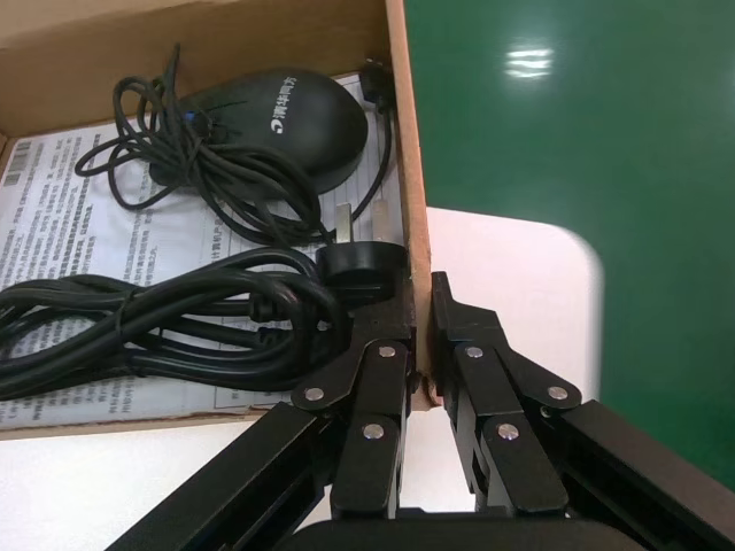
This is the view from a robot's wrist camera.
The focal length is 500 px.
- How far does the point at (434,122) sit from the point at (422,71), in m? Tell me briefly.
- 0.18 m
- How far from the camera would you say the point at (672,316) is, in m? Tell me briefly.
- 1.11 m or so.
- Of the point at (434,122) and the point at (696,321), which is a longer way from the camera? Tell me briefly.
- The point at (434,122), it's more distant.
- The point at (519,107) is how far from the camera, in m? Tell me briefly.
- The point at (519,107) sits about 1.34 m away.
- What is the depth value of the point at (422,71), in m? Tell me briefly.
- About 1.43 m from the camera.
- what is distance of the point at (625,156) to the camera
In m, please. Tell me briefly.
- It's about 1.26 m away.
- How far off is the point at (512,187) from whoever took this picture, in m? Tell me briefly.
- That's 1.27 m.
